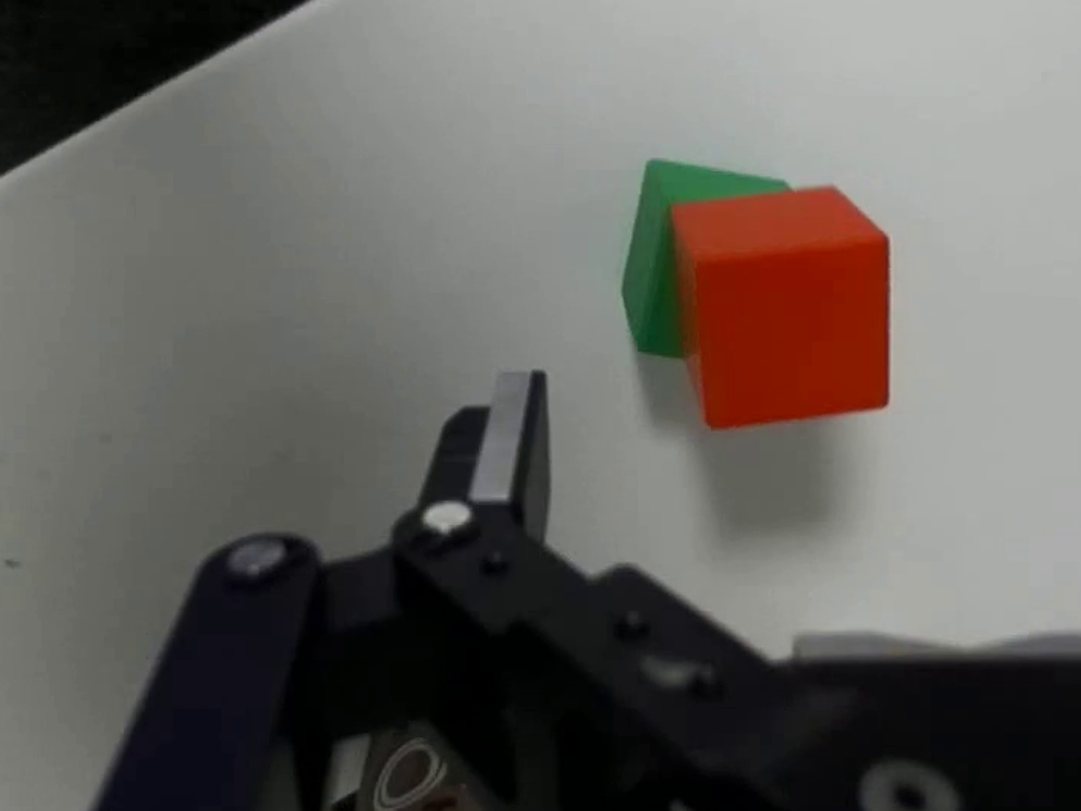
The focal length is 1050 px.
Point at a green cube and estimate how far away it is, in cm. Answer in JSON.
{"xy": [675, 182], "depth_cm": 33.8}
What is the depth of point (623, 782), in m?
0.09
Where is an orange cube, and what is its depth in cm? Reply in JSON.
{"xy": [783, 254], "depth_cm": 27.1}
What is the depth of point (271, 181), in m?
0.34
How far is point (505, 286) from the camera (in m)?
0.36
